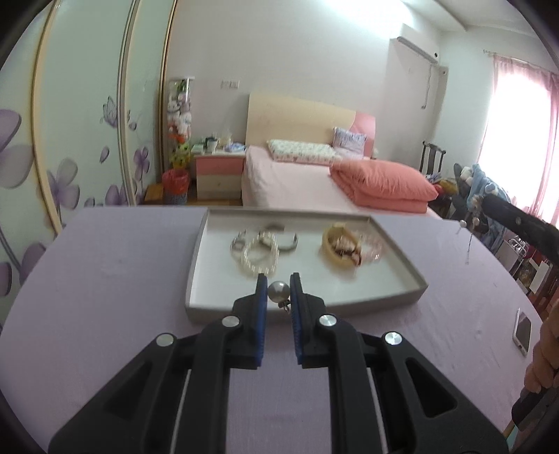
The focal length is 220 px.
Measured from the camera, the grey tray located at (349, 291) is 287 mm away.
Comparing how far the nightstand located at (218, 175) and the pink bed located at (297, 178) are from the camera, the farther is the nightstand.
Taking depth into account, the pink bed located at (297, 178) and the round pearl earring located at (278, 291) are 1447 mm apart.
Looking at the round pearl earring located at (278, 291) and the lilac tablecloth located at (115, 265), the one further back is the lilac tablecloth.
